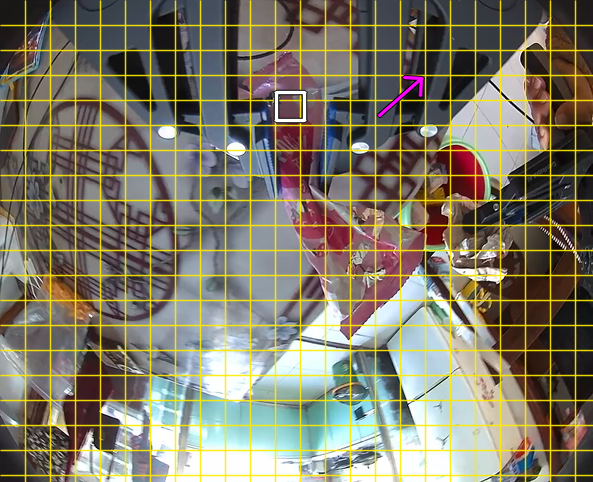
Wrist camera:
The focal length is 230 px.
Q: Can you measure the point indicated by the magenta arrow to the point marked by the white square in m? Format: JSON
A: {"answer_m": 0.073}
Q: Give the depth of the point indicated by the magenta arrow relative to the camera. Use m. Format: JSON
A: {"answer_m": 0.049}
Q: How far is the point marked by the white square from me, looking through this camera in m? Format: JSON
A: {"answer_m": 0.104}
